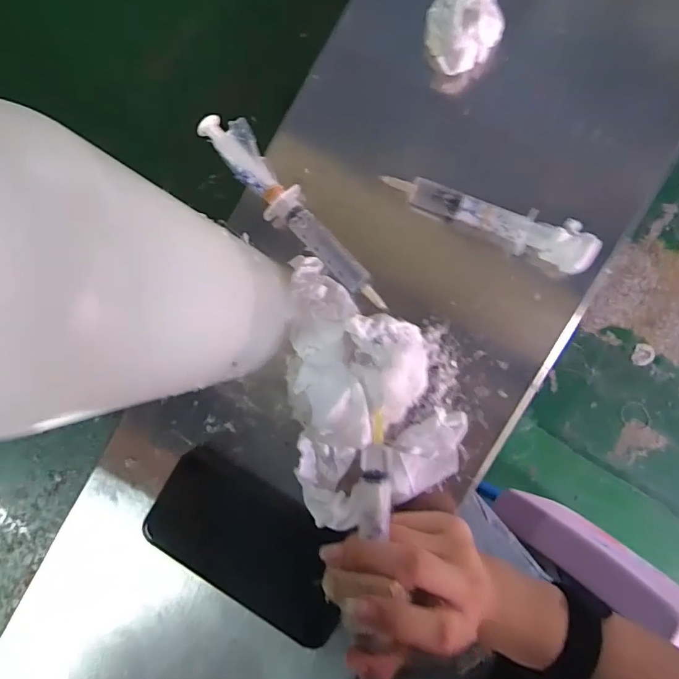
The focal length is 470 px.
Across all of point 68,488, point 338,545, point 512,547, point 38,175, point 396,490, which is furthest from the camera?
point 512,547

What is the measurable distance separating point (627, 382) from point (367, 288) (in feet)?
3.02

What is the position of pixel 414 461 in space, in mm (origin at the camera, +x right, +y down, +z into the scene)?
(48, 79, 305)

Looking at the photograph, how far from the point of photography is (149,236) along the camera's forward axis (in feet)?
0.59

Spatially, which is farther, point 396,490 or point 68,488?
point 68,488

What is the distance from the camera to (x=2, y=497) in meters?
0.38

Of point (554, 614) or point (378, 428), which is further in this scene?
point (554, 614)

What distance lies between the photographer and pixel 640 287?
3.231 feet

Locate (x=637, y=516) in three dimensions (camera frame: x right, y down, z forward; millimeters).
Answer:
(636, 377, 1006)

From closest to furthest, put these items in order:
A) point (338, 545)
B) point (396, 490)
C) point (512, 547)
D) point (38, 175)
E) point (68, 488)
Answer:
point (38, 175)
point (338, 545)
point (396, 490)
point (68, 488)
point (512, 547)

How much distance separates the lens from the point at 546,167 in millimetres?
360

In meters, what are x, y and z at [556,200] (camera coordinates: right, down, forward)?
(0.167, -0.107, 0.363)

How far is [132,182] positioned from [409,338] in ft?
0.58

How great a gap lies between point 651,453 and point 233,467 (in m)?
1.01

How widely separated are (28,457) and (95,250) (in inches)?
12.14

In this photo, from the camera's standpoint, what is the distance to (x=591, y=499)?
39.26 inches

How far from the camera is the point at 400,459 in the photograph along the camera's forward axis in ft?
0.98

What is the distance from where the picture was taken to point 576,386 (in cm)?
101.4

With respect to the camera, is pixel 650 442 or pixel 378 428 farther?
pixel 650 442

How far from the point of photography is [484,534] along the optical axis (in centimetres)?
49.2

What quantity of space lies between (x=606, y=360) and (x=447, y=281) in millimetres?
694

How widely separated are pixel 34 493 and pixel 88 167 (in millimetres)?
340

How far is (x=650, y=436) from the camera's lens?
3.287 ft
